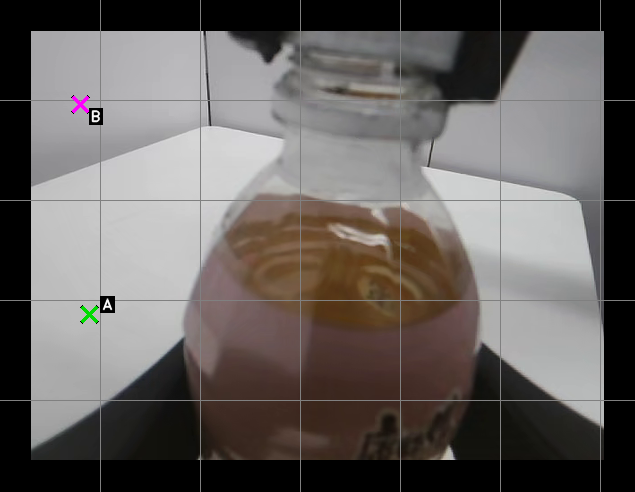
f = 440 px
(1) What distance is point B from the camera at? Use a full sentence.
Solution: Point B is at a depth of 0.536 m.
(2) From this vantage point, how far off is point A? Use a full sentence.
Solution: Along the camera's viewing axis, point A is 0.293 m out.
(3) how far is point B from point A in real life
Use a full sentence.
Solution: The distance from point A to point B is 0.349 m.
